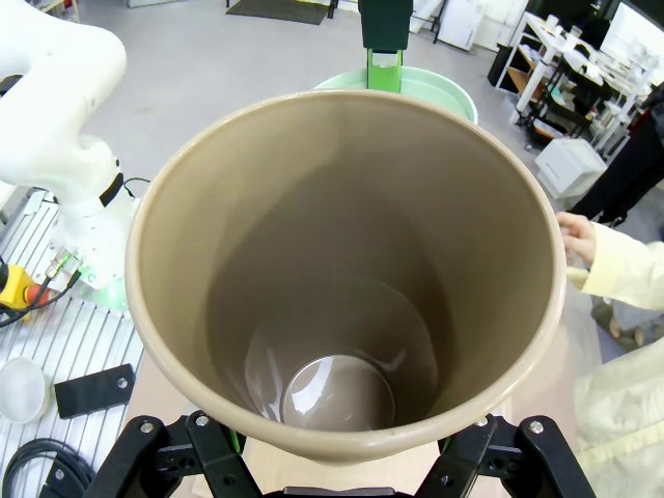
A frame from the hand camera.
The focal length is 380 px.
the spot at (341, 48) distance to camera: 2.6 metres
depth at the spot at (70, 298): 0.6 metres
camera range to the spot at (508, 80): 2.7 metres
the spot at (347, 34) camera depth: 2.8 metres
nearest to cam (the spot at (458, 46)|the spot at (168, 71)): the spot at (168, 71)
